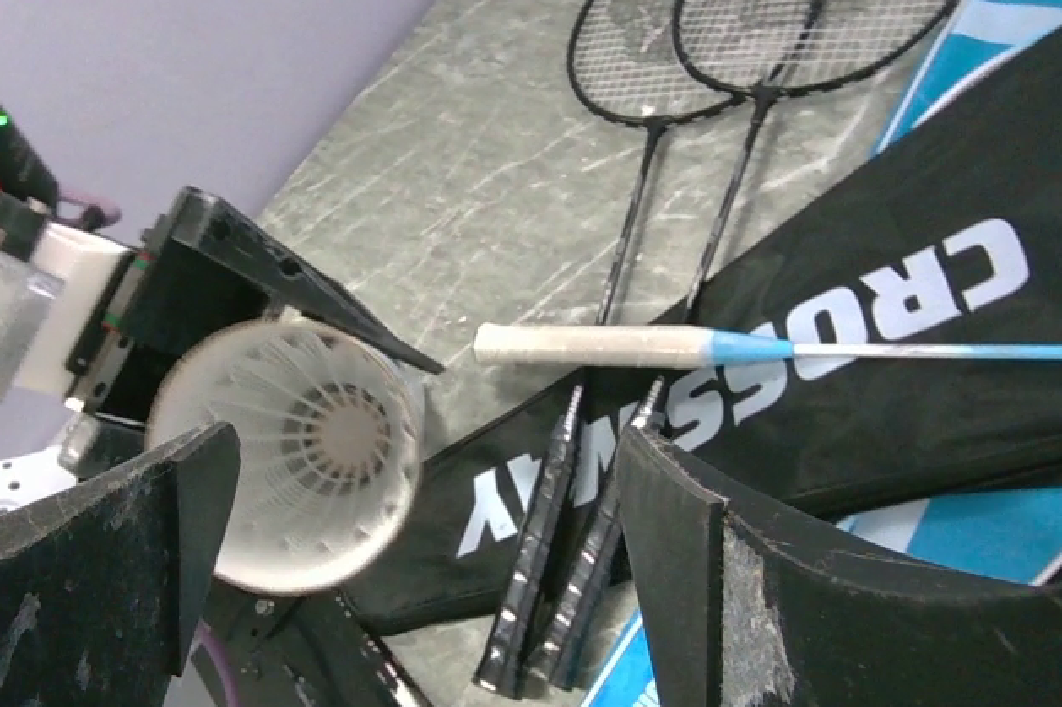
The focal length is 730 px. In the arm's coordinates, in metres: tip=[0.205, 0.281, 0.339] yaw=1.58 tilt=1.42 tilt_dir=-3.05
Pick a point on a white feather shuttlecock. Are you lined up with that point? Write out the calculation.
White feather shuttlecock: pixel (325, 439)
Spot straight below the gripper: (736, 643)
Offset right in the picture ≈ -0.041 m
Offset up in the picture ≈ 0.015 m
Picture right, in the arm's axes = (cos(yaw), sin(yaw)) = (cos(1.58), sin(1.58)) = (-0.009, 1.000)
Picture up, in the arm's axes = (-sin(yaw), cos(yaw)) = (-1.000, -0.009)
Move = offset right · picture right + offset up · picture up = -0.041 · (-0.009, 1.000) + 0.015 · (-1.000, -0.009) = (-0.015, -0.041) m
Goal = tip + move = (0.205, 0.281) + (-0.015, -0.041) = (0.190, 0.240) m
Distance to move = √((-0.015)² + (-0.041)²) = 0.044 m
Lined up (within 0.02 m)? 0.044 ≥ 0.02, so no
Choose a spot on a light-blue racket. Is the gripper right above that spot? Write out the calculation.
Light-blue racket: pixel (738, 350)
Spot straight below the gripper: (736, 643)
Offset right in the picture ≈ 0.034 m
Offset up in the picture ≈ 0.156 m
Picture right, in the arm's axes = (cos(yaw), sin(yaw)) = (cos(1.58), sin(1.58)) = (-0.009, 1.000)
Picture up, in the arm's axes = (-sin(yaw), cos(yaw)) = (-1.000, -0.009)
Move = offset right · picture right + offset up · picture up = 0.034 · (-0.009, 1.000) + 0.156 · (-1.000, -0.009) = (-0.156, 0.033) m
Goal = tip + move = (0.205, 0.281) + (-0.156, 0.033) = (0.049, 0.314) m
Distance to move = √((-0.156)² + 0.033²) = 0.159 m
Lined up (within 0.02 m)? 0.159 ≥ 0.02, so no
